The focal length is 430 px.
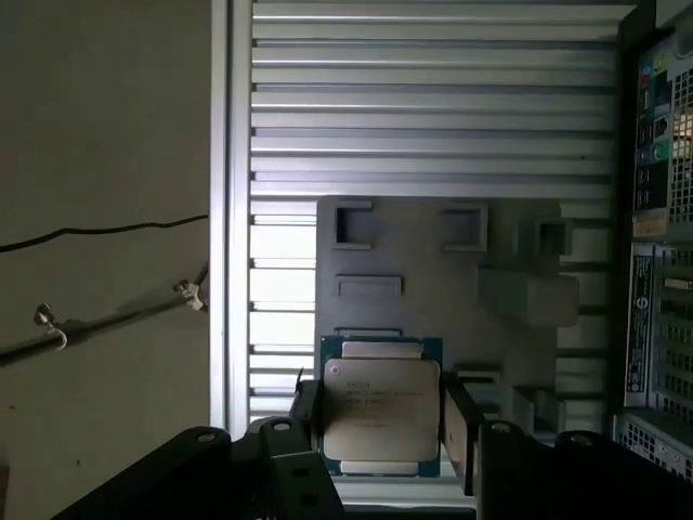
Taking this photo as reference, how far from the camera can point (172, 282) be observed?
1.241 meters

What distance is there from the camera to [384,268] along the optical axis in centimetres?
38.2

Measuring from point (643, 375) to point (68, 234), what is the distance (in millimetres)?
1395

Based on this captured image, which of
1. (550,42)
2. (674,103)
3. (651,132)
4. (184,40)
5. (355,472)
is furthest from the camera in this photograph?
(184,40)

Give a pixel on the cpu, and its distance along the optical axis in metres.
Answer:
(379, 395), 0.157 metres

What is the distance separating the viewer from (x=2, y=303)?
1243mm

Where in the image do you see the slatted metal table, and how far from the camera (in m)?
[433,98], 0.382 m

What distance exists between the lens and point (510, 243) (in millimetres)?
380

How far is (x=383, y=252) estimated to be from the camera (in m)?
0.382

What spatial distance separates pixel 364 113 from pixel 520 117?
0.459 feet

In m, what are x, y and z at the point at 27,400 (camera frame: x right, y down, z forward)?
(-0.961, 0.405, 1.271)

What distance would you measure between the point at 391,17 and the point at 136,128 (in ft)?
3.544

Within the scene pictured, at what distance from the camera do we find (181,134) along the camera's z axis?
1.224 meters

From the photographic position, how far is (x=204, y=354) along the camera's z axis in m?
1.251

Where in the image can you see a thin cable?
(109, 230)

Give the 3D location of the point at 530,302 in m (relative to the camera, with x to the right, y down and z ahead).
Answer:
(0.105, 0.022, 0.246)

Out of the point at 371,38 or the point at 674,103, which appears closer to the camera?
the point at 674,103

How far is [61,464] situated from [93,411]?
202 mm

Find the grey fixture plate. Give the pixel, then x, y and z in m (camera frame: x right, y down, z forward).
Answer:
(433, 282), at (0.077, 0.015, 0.382)

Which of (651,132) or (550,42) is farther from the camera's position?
(550,42)

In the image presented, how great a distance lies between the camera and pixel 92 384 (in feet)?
4.152
